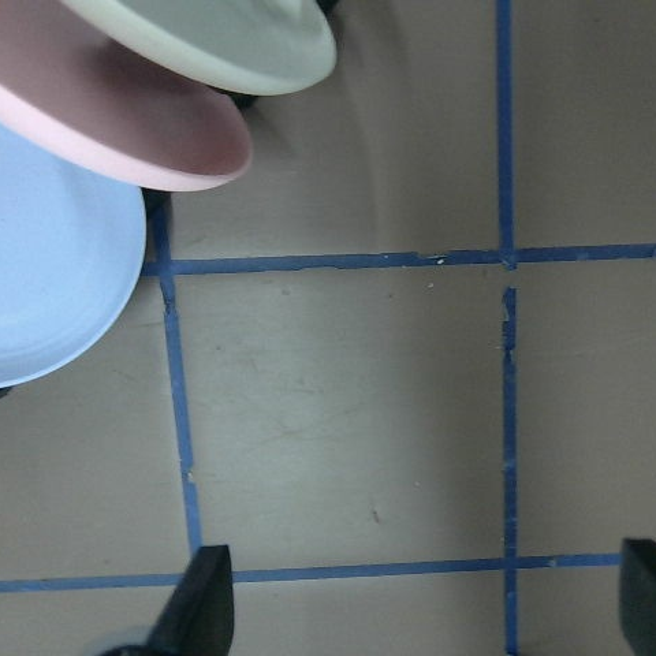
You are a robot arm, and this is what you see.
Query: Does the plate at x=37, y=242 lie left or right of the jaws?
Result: left
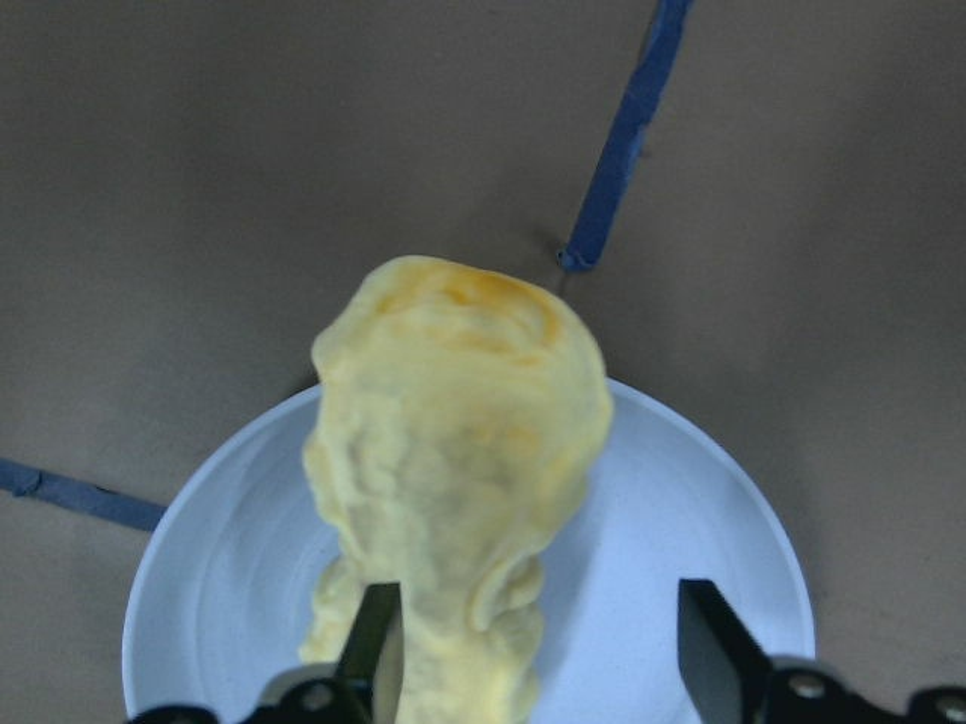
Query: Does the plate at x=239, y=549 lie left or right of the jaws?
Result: left
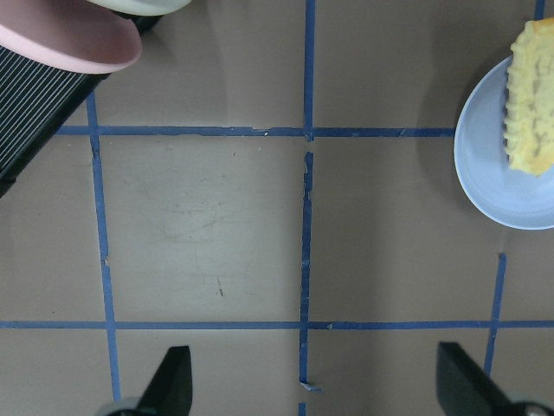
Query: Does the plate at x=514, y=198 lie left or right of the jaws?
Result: right
